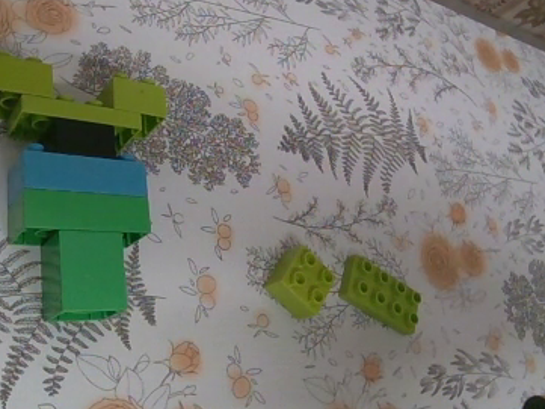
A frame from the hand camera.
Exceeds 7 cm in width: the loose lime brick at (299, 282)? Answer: no
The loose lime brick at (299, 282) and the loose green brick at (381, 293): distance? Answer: about 7.4 cm
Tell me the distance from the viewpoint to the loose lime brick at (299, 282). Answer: about 35.5 cm
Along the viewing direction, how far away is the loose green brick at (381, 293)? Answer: about 39.5 cm
